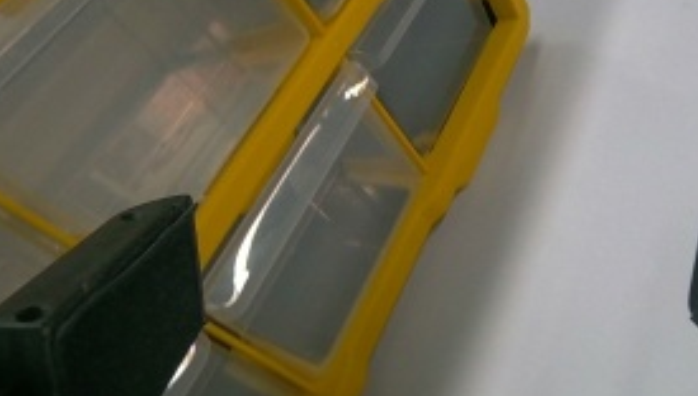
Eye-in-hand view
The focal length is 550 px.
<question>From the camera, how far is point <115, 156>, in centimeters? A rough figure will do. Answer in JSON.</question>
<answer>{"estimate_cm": 18}</answer>
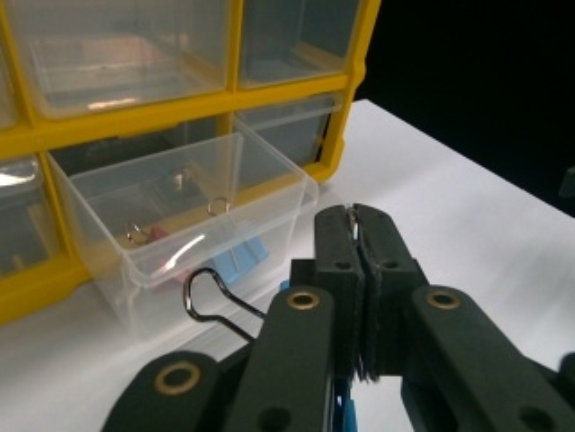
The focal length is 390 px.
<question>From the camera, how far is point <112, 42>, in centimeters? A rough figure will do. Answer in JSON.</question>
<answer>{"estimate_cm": 20}</answer>
